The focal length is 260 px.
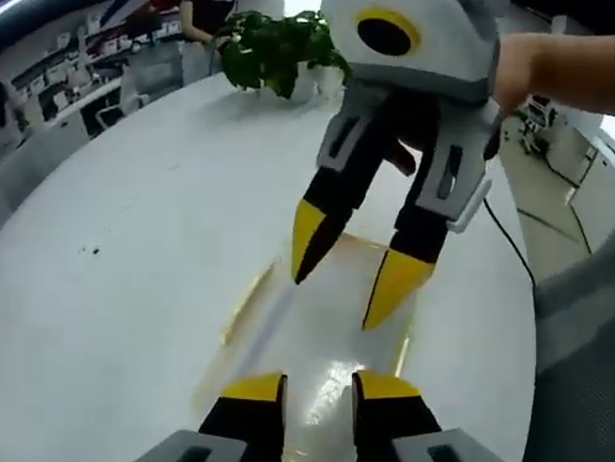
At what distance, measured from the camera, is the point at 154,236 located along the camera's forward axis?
0.322 meters

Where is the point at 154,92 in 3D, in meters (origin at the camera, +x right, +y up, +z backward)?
(-1.246, 1.127, -1.625)

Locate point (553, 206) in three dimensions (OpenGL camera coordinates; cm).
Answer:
(240.0, 30.4, -171.0)

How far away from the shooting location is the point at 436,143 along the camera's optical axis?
4.47 inches

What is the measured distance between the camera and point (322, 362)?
0.207 m

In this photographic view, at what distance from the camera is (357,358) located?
207 millimetres

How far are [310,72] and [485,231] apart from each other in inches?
20.51

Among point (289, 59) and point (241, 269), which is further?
point (289, 59)

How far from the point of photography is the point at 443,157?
111mm

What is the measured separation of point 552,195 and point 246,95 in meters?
2.962

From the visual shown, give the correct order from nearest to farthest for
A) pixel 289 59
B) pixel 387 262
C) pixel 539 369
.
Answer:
pixel 387 262 → pixel 539 369 → pixel 289 59

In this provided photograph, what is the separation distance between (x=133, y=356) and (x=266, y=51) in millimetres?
617

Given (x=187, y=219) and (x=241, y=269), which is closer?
(x=241, y=269)

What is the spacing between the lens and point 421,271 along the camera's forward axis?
116 millimetres

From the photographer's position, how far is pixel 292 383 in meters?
0.194

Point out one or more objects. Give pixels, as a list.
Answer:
- white round table (105, 284)

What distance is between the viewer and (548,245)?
4.627 ft

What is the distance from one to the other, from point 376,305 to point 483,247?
0.832 ft
